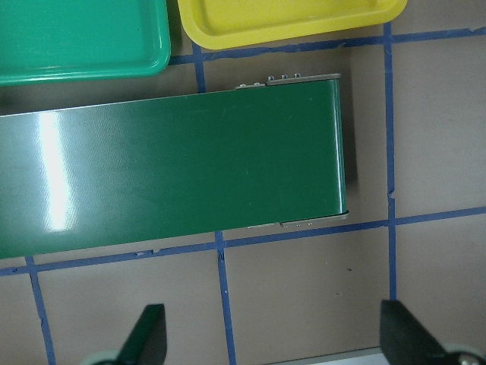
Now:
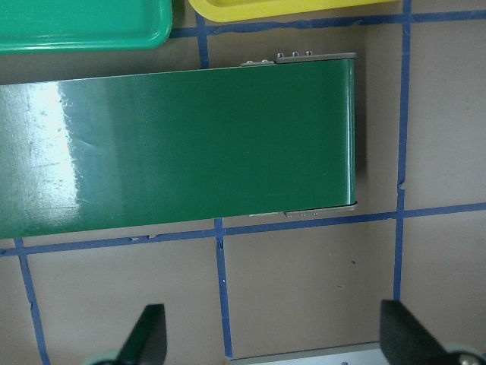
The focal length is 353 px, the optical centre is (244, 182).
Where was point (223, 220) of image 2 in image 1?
[223, 232]
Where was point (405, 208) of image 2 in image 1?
[396, 216]
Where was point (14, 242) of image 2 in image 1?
[25, 261]
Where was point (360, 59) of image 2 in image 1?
[345, 79]
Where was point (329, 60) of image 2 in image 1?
[316, 81]
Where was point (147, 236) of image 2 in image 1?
[151, 251]
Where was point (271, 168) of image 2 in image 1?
[266, 182]
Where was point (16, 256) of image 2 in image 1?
[27, 274]
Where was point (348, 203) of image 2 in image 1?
[340, 212]
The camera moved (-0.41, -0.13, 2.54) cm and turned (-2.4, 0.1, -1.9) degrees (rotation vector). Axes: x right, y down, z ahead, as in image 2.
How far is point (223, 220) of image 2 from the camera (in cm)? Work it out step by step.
In image 1: (223, 232)
Lens distortion: small
Corrected for the turn = (223, 232) rotated by (2.4, -0.1, 1.9) degrees = (221, 216)
Shift in y = 216 - 220 = -4 px, too small to triangulate
Depth by eye ~ 44.7 cm
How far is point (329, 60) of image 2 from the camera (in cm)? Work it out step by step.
In image 1: (316, 81)
Lens distortion: small
Corrected for the turn = (316, 81) rotated by (2.4, -0.1, 1.9) degrees = (320, 67)
Shift in x = 320 - 329 = -9 px, too small to triangulate
Depth by eye ~ 34.4 cm
